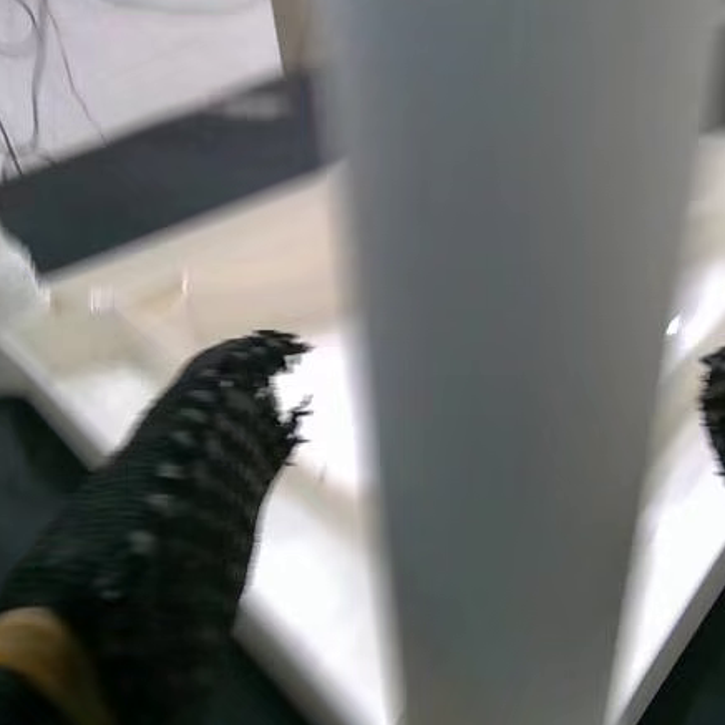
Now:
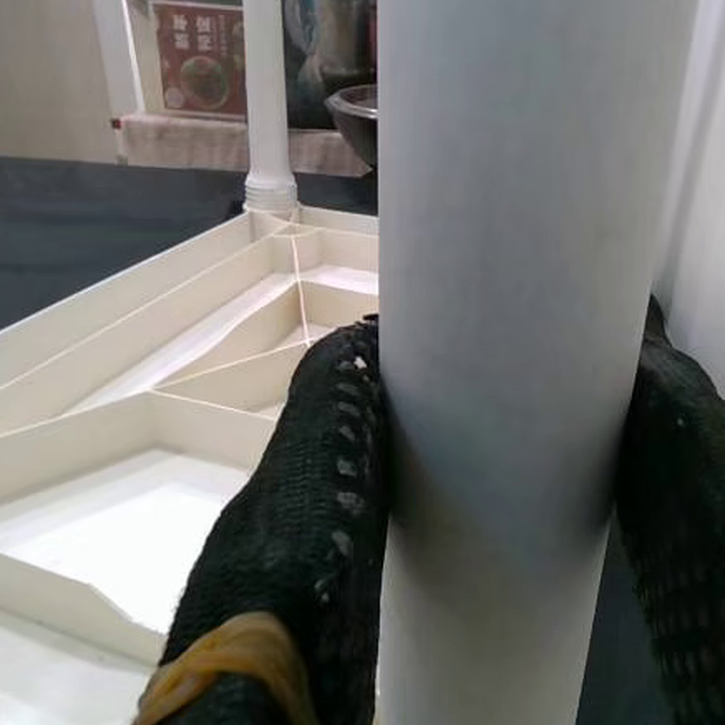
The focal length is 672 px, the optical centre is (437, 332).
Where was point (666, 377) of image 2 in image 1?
on the gripper
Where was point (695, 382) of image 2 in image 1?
on the gripper
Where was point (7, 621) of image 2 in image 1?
hidden
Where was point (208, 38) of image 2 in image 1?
out of view
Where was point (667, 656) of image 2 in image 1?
on the gripper
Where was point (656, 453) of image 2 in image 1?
on the gripper
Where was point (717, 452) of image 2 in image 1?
on the gripper
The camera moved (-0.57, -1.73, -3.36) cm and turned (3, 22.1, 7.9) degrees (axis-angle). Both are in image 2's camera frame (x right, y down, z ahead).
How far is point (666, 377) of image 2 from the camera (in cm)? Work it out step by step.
Same point in image 1: it moves with the camera, so can't triangulate
Estimated depth ≈ 7.9 cm
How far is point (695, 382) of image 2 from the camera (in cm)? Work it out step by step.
Same point in image 1: it moves with the camera, so can't triangulate
Estimated depth ≈ 7.8 cm
